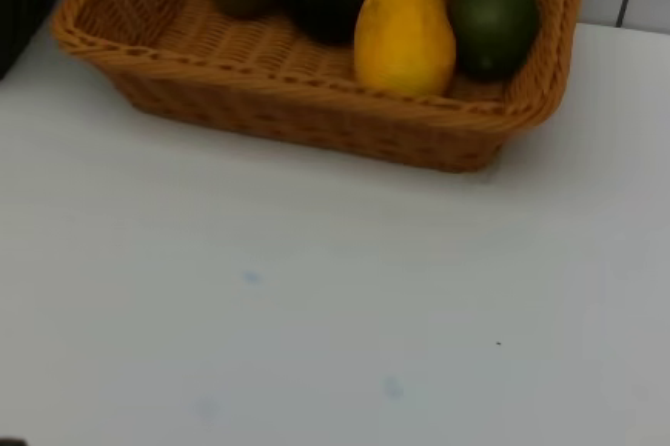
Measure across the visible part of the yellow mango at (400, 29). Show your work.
True size ≈ 5.8 cm
Opposite edges: (356, 29), (450, 29)
Size in pixels = 450 - 356 = 94 px
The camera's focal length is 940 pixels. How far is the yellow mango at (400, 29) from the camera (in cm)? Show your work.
Distance from the camera = focal length × true size / size in pixels = 940 × 5.8 / 94 = 58.0 cm
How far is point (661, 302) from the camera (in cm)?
50.9
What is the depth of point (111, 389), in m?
0.462
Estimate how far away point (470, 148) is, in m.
0.543
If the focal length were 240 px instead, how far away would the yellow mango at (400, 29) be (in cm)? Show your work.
Distance from the camera = focal length × true size / size in pixels = 240 × 5.8 / 94 = 14.8 cm
